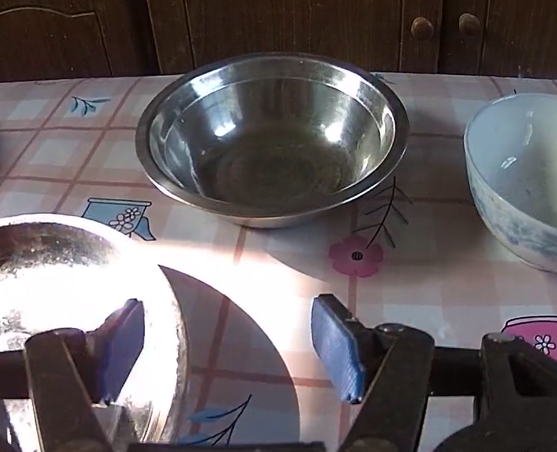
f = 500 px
distance between the surface at [290, 438] and the surface at [156, 233] ... 158 mm
camera-to-surface at [290, 438] distance ... 217 mm
the surface at [190, 152] depth value ... 336 mm
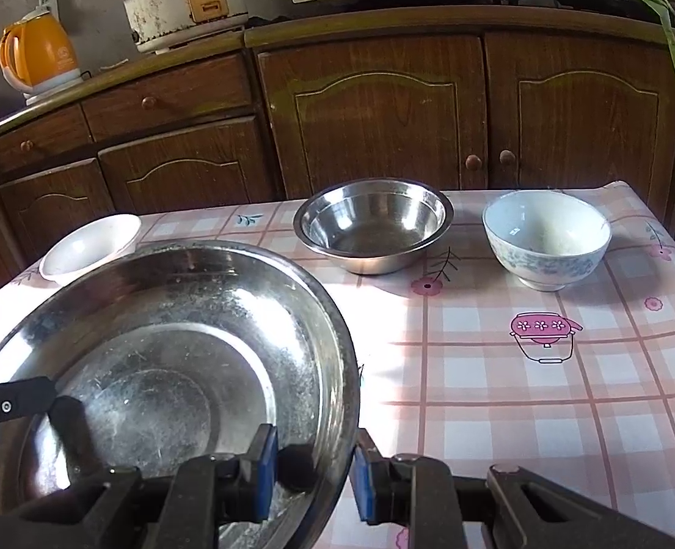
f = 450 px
distance between the surface at [222, 403] and the surface at [443, 276] ... 334 mm
camera-to-surface at [218, 68] distance ... 738 mm
the surface at [443, 276] depth value ... 469 mm
